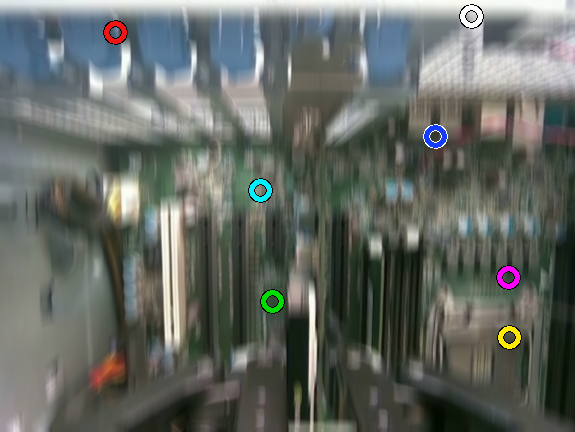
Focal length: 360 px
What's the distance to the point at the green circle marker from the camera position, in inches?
About 8.9 inches from the camera.
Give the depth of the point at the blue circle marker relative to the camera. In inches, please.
I'd say 8.4 inches.
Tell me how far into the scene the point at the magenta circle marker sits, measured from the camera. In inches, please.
Approximately 8.8 inches.
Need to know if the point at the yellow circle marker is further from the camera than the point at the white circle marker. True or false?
True.
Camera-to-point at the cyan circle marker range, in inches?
Maybe 8.6 inches.
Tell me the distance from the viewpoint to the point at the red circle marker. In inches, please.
3.8 inches, roughly.
